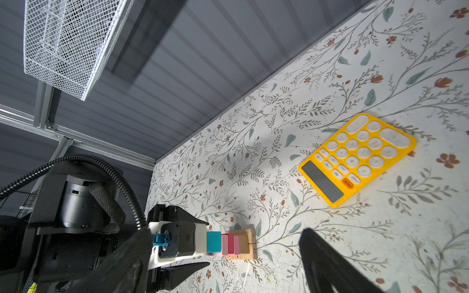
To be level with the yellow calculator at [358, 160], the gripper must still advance 0.148 m.
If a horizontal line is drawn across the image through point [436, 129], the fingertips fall below it.
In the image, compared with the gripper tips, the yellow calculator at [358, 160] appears higher.
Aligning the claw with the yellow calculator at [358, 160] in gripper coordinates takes 0.204 m right and 0.047 m down.
